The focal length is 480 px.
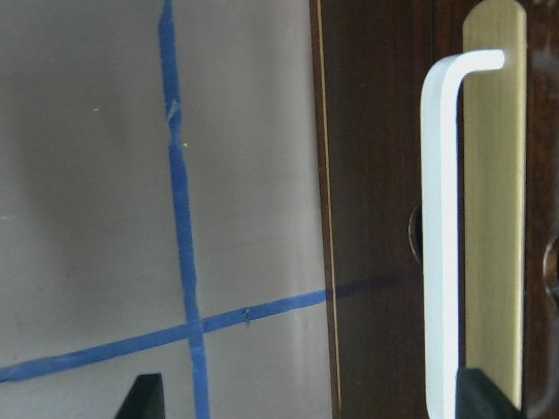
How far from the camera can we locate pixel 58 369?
28.0 cm

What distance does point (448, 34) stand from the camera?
0.215m

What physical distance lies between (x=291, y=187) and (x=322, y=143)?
1.47 inches

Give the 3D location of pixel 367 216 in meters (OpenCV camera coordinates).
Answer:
(0.054, 0.004, 0.293)

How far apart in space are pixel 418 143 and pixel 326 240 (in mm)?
122

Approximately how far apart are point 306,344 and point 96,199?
0.183 metres

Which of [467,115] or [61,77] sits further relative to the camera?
[61,77]

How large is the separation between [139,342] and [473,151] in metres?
0.224

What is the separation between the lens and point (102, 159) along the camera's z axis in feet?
0.911

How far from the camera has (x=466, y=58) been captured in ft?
0.596

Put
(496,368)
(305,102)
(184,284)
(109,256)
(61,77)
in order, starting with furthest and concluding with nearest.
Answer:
(305,102)
(184,284)
(109,256)
(61,77)
(496,368)

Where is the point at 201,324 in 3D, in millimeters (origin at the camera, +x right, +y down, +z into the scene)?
(-52, 77, 317)

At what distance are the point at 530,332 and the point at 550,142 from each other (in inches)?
2.98

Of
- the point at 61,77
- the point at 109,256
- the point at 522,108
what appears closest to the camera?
the point at 522,108

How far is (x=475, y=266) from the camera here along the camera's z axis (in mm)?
210

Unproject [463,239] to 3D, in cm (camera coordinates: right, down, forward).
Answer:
(8.1, 1.3, 21.3)

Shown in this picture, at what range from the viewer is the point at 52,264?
0.894ft

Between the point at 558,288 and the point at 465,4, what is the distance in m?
0.122

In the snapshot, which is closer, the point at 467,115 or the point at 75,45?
the point at 467,115

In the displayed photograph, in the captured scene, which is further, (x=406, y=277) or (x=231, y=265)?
(x=231, y=265)

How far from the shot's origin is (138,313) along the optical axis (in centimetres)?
29.7

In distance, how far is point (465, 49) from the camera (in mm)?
203

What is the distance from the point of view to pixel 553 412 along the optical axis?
19.4 centimetres
